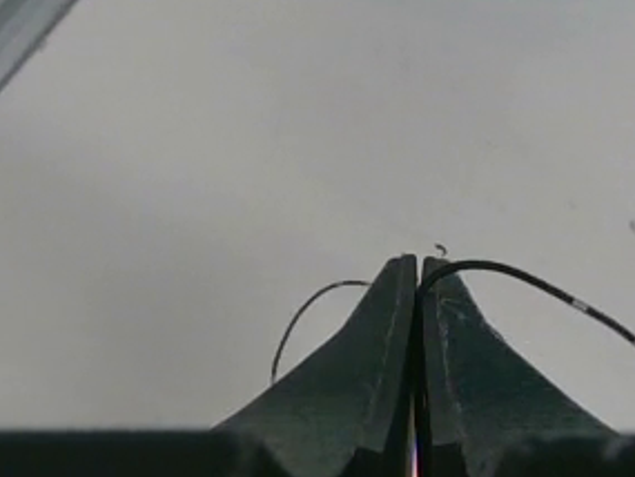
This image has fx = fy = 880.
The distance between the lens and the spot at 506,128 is 17.2 in.
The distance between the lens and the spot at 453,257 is 16.7 in.
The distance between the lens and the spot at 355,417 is 3.2 in.
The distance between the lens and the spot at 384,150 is 17.1 in.
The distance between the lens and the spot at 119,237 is 16.9 in.
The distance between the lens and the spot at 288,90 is 17.3 in.
